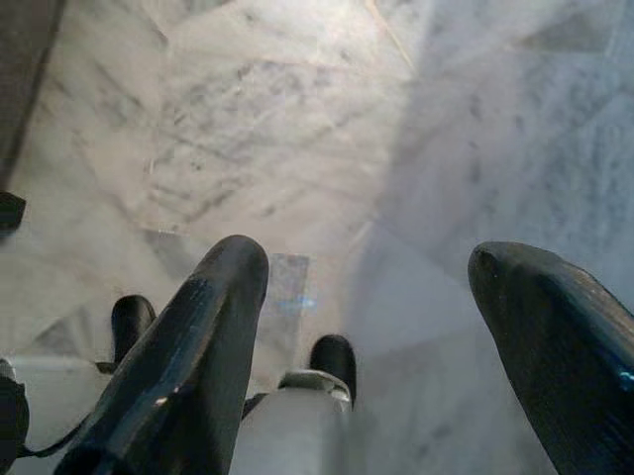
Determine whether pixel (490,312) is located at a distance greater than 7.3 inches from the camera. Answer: No.
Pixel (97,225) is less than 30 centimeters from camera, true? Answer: No.
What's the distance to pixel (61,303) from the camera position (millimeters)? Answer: 659 millimeters.
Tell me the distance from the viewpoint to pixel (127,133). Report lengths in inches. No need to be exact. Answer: 27 inches.
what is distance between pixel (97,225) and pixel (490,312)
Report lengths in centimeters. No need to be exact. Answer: 71 centimeters.
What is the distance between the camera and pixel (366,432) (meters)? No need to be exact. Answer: 0.62 meters.
